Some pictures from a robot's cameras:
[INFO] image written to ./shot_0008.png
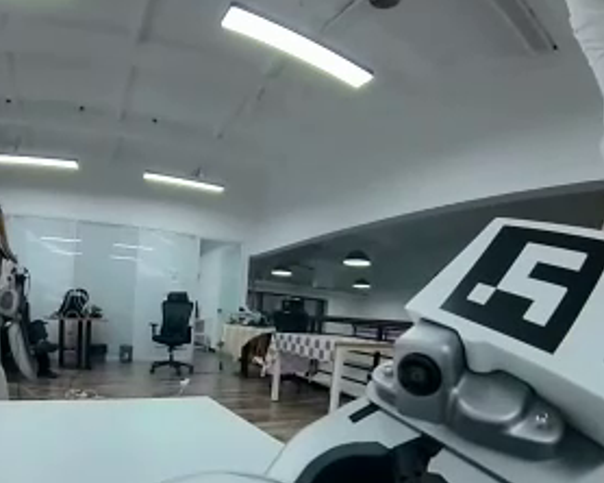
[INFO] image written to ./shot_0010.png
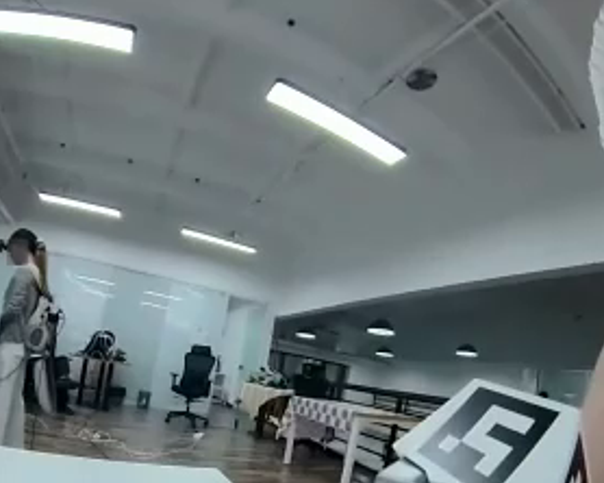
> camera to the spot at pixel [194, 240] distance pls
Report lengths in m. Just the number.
5.98
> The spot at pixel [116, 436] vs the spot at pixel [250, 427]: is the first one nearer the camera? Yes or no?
yes
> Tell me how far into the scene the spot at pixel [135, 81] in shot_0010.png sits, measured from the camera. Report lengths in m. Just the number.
3.43
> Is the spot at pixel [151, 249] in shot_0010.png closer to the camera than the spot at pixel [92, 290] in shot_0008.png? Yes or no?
no
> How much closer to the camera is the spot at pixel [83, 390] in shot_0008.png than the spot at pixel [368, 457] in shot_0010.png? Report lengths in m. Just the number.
0.84
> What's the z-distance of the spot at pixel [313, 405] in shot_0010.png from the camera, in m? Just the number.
3.08
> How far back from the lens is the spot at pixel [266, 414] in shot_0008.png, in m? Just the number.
2.84
